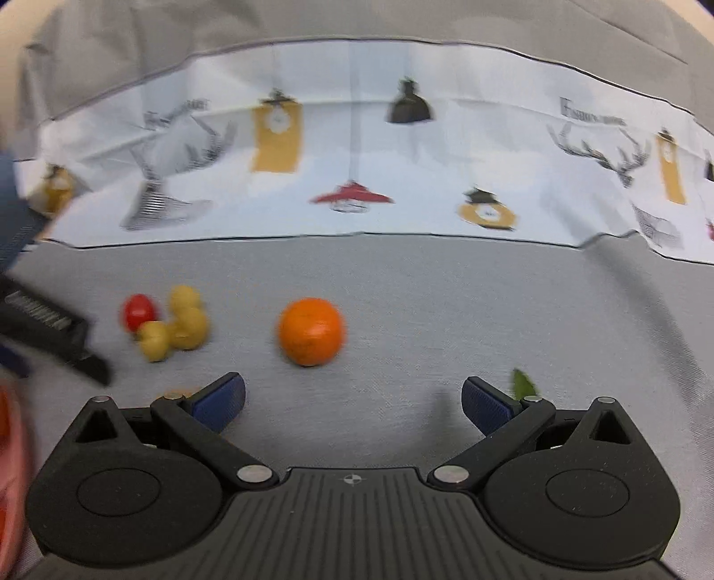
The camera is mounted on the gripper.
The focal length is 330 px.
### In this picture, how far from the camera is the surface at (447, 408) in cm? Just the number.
16.3

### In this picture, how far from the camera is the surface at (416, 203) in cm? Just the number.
31.3

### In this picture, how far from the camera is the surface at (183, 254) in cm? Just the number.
27.1

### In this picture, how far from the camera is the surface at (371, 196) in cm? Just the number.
32.4

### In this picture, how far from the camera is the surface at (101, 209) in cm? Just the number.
34.8

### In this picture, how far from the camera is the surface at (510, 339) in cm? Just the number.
19.2

